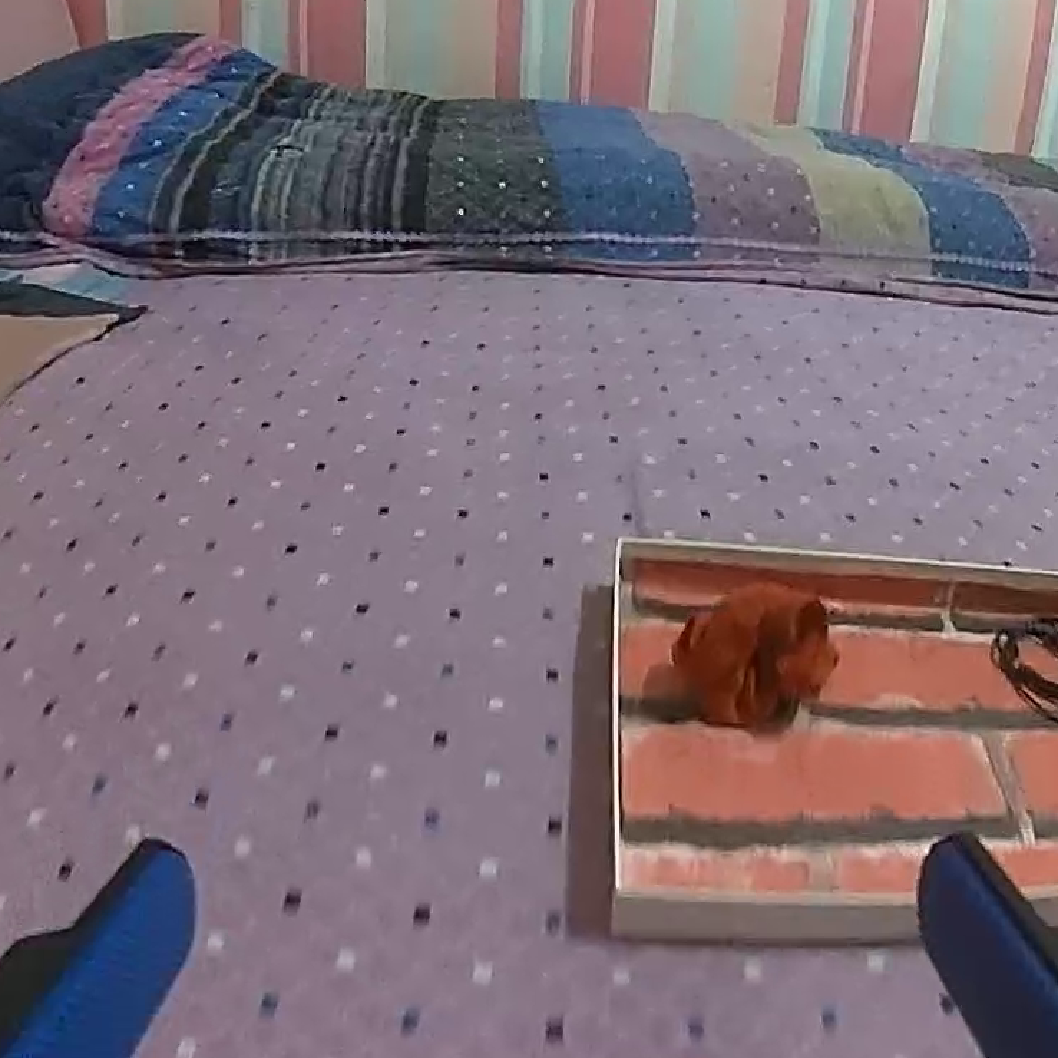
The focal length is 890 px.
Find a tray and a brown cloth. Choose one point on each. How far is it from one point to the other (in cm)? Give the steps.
Tray: at (792, 833), depth ≈ 38.7 cm
Brown cloth: at (760, 653), depth ≈ 42.5 cm
Offset across the image ≈ 8.2 cm
Depth offset = 42.5 - 38.7 = 3.8 cm
Distance = √(offset across the image² + depth offset²) = √(8.2² + 3.8²) = 9.0 cm
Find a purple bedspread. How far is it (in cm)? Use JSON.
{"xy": [250, 581], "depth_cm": 52.0}
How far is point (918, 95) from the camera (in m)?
1.477
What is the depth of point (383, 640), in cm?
48.7
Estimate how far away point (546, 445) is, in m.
0.676
